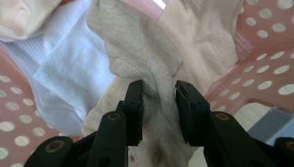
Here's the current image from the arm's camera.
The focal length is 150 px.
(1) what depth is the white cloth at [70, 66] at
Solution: Approx. 0.132 m
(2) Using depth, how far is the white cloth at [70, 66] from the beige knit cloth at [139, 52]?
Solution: Approx. 0.071 m
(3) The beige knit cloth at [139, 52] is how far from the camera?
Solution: Approx. 0.098 m
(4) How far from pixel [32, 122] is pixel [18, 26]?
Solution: Approx. 0.082 m
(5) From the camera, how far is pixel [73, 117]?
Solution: Approx. 0.151 m
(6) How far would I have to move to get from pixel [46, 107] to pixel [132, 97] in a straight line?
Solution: Approx. 0.106 m
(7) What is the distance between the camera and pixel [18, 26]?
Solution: Approx. 0.127 m
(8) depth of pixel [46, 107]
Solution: Approx. 0.140 m
